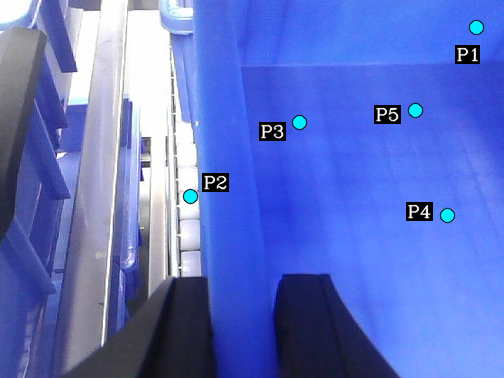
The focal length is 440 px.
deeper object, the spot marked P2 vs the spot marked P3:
the spot marked P2
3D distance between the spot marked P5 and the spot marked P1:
7.7 cm
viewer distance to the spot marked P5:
34.8 cm
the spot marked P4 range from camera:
31.1 cm
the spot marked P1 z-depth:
34.2 cm
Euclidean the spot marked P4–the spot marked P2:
24.1 cm
